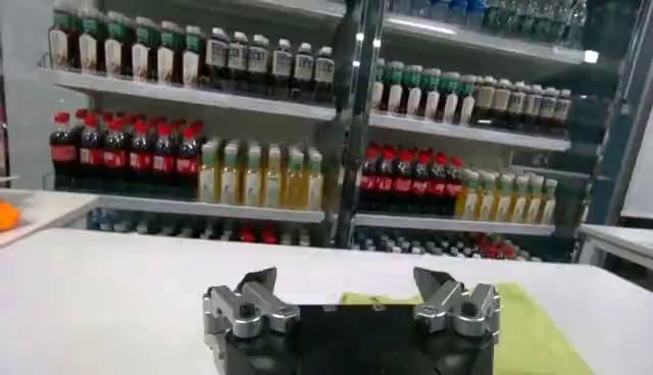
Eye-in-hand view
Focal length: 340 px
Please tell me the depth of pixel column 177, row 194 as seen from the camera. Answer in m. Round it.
1.11 m or so.
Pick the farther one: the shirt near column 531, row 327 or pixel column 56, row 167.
pixel column 56, row 167
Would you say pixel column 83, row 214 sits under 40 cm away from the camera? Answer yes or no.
No
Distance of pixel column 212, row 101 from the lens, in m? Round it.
1.07 m or so.
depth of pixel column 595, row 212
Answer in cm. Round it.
The depth is 232 cm.
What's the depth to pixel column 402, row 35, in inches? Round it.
The depth is 49 in.
